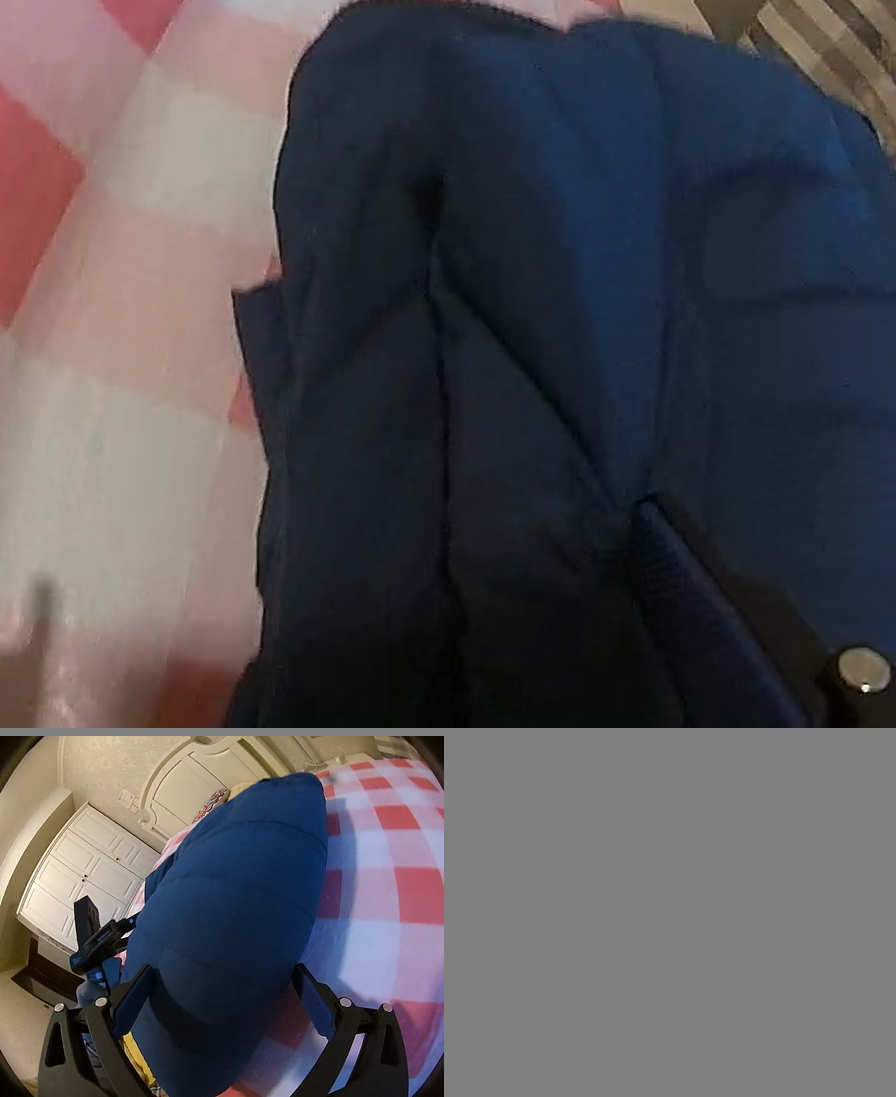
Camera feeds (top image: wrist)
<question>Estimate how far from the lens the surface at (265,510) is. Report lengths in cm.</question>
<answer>16.7</answer>
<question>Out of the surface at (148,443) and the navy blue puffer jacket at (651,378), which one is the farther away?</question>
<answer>surface at (148,443)</answer>
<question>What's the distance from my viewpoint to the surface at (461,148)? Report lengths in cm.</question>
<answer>13.8</answer>
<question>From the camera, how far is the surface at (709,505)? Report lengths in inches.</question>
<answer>5.0</answer>
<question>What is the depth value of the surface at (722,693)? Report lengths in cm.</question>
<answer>8.4</answer>
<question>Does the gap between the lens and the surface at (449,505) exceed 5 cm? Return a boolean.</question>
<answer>true</answer>
